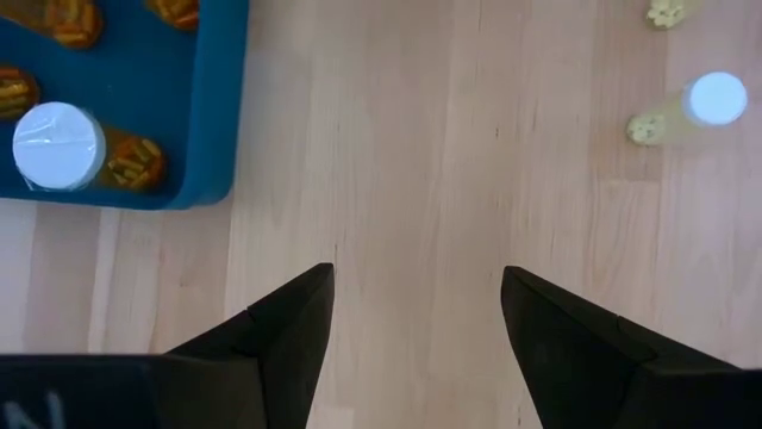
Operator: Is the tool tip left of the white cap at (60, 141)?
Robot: nope
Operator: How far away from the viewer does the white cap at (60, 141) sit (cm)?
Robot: 19.8 centimeters
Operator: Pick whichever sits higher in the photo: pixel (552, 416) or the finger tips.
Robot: the finger tips
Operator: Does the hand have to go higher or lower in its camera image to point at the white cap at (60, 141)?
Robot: up
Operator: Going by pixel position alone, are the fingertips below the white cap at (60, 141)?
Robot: yep
